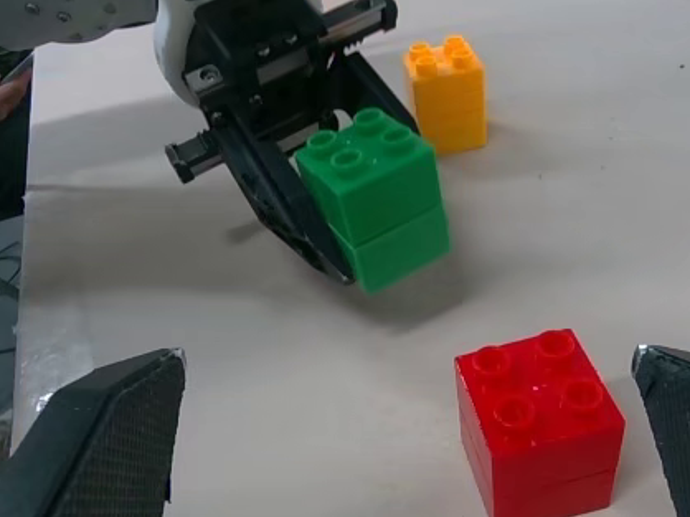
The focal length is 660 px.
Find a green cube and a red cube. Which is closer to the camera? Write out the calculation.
Green cube: pixel (368, 174), depth ≈ 17.8 cm
Red cube: pixel (542, 425), depth ≈ 13.8 cm
Depths: 13.8 < 17.8
Closer to the camera: red cube
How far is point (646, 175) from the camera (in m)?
0.253
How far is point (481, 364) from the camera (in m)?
0.152
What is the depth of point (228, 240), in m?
0.272
